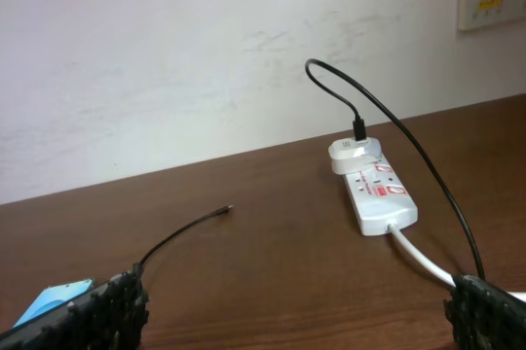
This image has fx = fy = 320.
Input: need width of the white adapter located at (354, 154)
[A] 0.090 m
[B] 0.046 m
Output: [B] 0.046 m
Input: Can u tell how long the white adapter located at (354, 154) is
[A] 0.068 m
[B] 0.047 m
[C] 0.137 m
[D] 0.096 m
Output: [A] 0.068 m
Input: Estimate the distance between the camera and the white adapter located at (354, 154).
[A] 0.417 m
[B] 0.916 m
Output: [A] 0.417 m
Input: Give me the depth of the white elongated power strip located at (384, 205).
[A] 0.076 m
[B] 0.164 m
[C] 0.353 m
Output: [C] 0.353 m
